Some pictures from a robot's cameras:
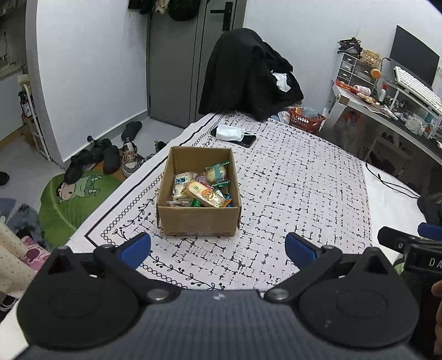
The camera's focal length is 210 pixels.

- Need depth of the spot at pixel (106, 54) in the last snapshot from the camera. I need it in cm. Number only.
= 104.2
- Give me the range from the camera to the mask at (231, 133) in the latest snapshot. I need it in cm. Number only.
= 66.7
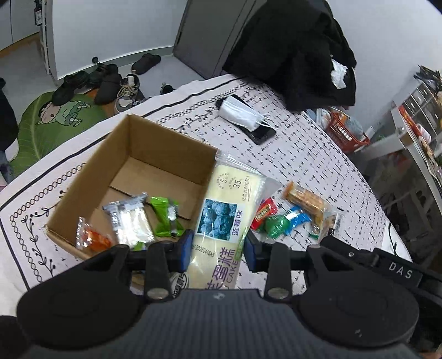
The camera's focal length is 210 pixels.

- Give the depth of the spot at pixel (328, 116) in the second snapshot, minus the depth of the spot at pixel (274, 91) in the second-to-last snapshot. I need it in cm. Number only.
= -21.2
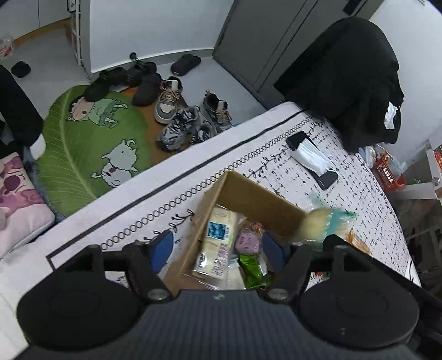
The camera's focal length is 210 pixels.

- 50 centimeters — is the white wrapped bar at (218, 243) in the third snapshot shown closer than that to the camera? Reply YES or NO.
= YES
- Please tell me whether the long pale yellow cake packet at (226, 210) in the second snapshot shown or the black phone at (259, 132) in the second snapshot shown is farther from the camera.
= black phone
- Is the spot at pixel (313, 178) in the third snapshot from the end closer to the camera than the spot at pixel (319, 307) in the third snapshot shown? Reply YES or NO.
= NO
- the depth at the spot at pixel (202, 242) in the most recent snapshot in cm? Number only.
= 27.0
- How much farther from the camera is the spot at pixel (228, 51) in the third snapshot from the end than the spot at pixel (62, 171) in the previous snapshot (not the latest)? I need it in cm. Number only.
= 43.1
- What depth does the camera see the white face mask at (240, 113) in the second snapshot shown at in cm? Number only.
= 42.5
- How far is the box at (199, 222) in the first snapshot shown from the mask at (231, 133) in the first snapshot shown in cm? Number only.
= 38.3
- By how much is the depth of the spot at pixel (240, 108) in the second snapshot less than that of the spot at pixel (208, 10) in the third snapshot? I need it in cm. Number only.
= 52.4
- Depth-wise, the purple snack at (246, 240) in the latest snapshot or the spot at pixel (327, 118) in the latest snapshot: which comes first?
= purple snack at (246, 240) in the latest snapshot
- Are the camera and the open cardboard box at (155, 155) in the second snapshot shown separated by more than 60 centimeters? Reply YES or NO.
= NO
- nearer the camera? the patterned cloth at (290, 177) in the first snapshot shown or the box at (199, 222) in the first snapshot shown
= box
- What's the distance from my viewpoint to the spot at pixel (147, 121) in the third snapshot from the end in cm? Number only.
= 168.6
